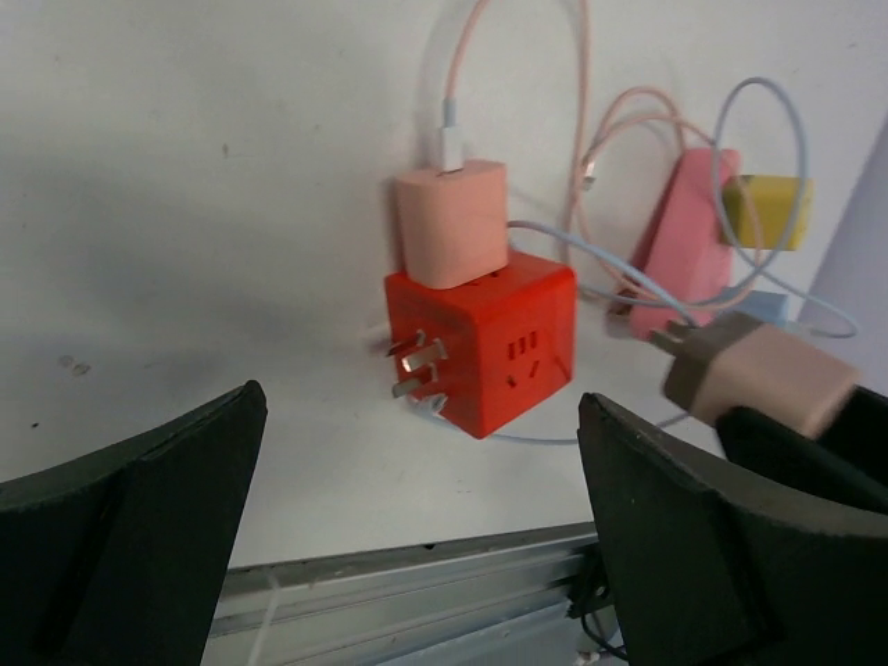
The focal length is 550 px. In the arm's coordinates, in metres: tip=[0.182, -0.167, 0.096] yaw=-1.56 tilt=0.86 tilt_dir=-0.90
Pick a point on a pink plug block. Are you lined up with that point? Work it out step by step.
Pink plug block: pixel (688, 260)
Spot straight below the gripper: (275, 315)
Offset right in the picture ≈ 0.247 m
Offset up in the picture ≈ -0.011 m, ignoring height (the point only appears above the landing spot because of the viewpoint)
Picture right, in the arm's axes = (cos(yaw), sin(yaw)) = (cos(-1.56), sin(-1.56)) = (0.011, -1.000)
Picture up, in the arm's axes = (-sin(yaw), cos(yaw)) = (1.000, 0.011)
Move = offset right × picture right + offset up × picture up = 0.247 × (0.011, -1.000) + (-0.011) × (1.000, 0.011) = (-0.008, -0.247) m
Target = tip + move = (0.182, -0.167) + (-0.008, -0.247) = (0.174, -0.414) m
Distance to move = √((-0.008)² + (-0.247)²) = 0.247 m
Lined up (within 0.02 m)? 0.247 ≥ 0.02, so no
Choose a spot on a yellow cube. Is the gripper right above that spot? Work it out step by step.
Yellow cube: pixel (772, 193)
Spot straight below the gripper: (275, 315)
Offset right in the picture ≈ 0.282 m
Offset up in the picture ≈ 0.030 m
Picture right, in the arm's axes = (cos(yaw), sin(yaw)) = (cos(-1.56), sin(-1.56)) = (0.011, -1.000)
Picture up, in the arm's axes = (-sin(yaw), cos(yaw)) = (1.000, 0.011)
Move = offset right × picture right + offset up × picture up = 0.282 × (0.011, -1.000) + 0.030 × (1.000, 0.011) = (0.033, -0.282) m
Target = tip + move = (0.182, -0.167) + (0.033, -0.282) = (0.215, -0.449) m
Distance to move = √(0.033² + (-0.282)²) = 0.284 m
Lined up (within 0.02 m)? 0.284 ≥ 0.02, so no
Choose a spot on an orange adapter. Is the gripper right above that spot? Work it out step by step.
Orange adapter: pixel (486, 343)
Spot straight below the gripper: (275, 315)
Offset right in the picture ≈ 0.053 m
Offset up in the picture ≈ -0.007 m
Picture right, in the arm's axes = (cos(yaw), sin(yaw)) = (cos(-1.56), sin(-1.56)) = (0.011, -1.000)
Picture up, in the arm's axes = (-sin(yaw), cos(yaw)) = (1.000, 0.011)
Move = offset right × picture right + offset up × picture up = 0.053 × (0.011, -1.000) + (-0.007) × (1.000, 0.011) = (-0.006, -0.053) m
Target = tip + move = (0.182, -0.167) + (-0.006, -0.053) = (0.176, -0.220) m
Distance to move = √((-0.006)² + (-0.053)²) = 0.053 m
Lined up (within 0.02 m)? 0.053 ≥ 0.02, so no
